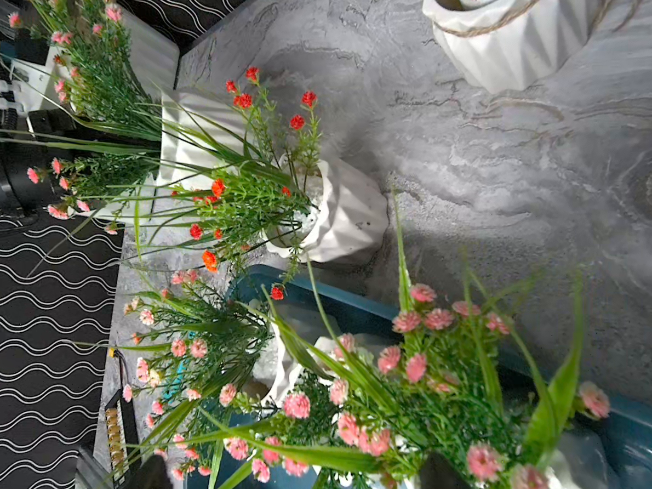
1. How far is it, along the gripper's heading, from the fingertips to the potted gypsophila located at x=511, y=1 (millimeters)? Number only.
180
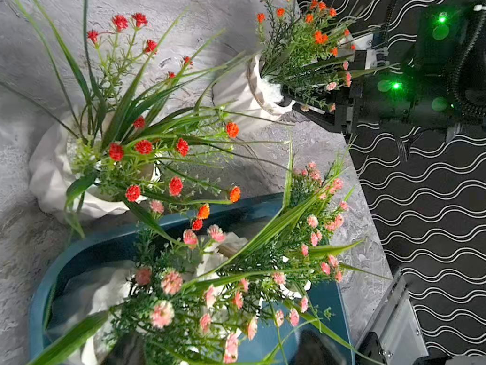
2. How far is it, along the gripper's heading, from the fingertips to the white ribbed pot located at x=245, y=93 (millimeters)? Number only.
355
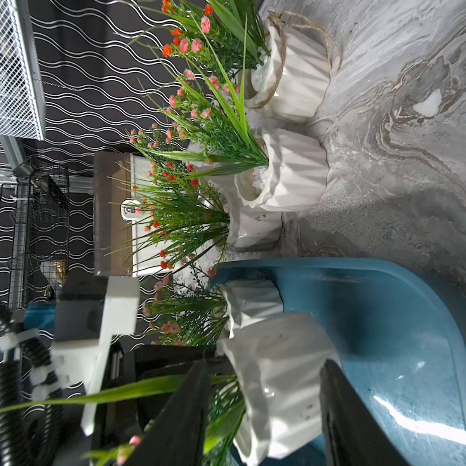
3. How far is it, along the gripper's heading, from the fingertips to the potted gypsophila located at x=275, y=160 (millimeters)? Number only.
204
